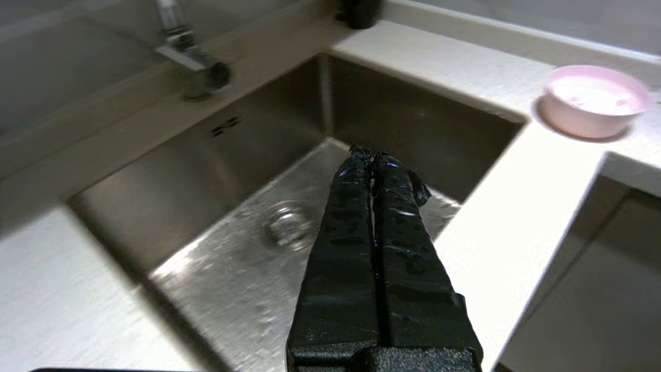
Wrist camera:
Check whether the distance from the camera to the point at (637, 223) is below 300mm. no
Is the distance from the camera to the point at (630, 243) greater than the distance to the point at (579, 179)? yes
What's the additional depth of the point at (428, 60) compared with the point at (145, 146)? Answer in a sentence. I'd say 97mm.
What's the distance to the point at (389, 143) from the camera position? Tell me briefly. Depth: 695mm.
